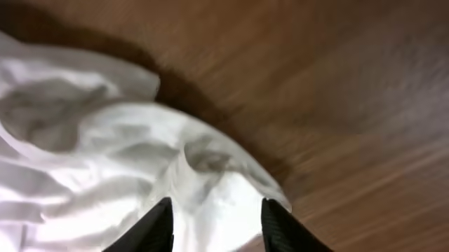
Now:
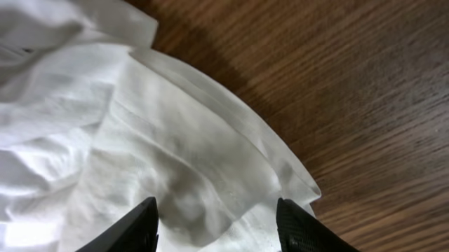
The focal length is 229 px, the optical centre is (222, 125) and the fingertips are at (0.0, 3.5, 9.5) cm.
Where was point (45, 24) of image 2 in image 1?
[79, 88]
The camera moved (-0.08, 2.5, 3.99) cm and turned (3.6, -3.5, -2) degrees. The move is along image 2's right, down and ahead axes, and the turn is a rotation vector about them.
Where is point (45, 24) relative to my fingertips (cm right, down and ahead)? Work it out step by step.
In image 1: (79, 88)
Lens distortion: small
Corrected for the turn = (79, 88) rotated by (-3.6, 3.5, 2) degrees = (100, 99)
Shift in y = 99 − 24 = 75 px
Pixels from centre = 99 − 125 = -26 px
Depth = (focal length × move down − pixels from centre × move ahead) ÷ shift = (229 × 2.5 − (-26) × 3.99) ÷ 75 = (572.5 − (-103.74)) ÷ 75 = 676.24 ÷ 75 = 9.0 cm
Right of the camera ≈ -7.1 cm
Down from the camera ≈ -4.1 cm
Offset = (right, down, depth) − fingertips = (-7.1, -4.1, 9.0) − (0.0, 3.5, 9.5) = (-7.1, -7.6, -0.5) cm
Between the fingers? no
